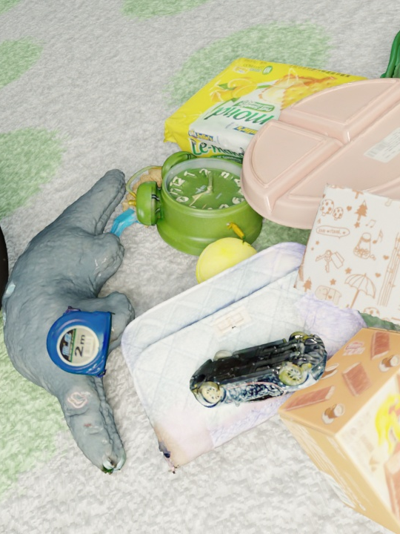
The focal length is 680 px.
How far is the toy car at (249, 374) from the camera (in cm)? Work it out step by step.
Opposite edges: (193, 394), (326, 352)
True size ≈ 10.1 cm
Size in the image = √((326 - 193)² + (394 - 352)²) = 139 px
Depth = focal length × true size / size in the image = 680 × 10.1 / 139 = 49.4 cm
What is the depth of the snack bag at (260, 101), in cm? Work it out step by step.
Opposite edges: (164, 139), (364, 78)
True size ≈ 25.6 cm
Size in the image = √((364 - 164)² + (139 - 78)²) = 209 px
Depth = focal length × true size / size in the image = 680 × 25.6 / 209 = 83.3 cm
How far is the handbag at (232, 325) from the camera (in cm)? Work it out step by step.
Opposite edges: (151, 423), (359, 312)
True size ≈ 19.9 cm
Size in the image = √((359 - 151)² + (423 - 312)²) = 236 px
Depth = focal length × true size / size in the image = 680 × 19.9 / 236 = 57.3 cm
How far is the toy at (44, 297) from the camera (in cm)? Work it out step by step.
Opposite edges: (109, 169), (109, 474)
True size ≈ 30.1 cm
Size in the image = 474 - 169 = 305 px
Depth = focal length × true size / size in the image = 680 × 30.1 / 305 = 67.1 cm
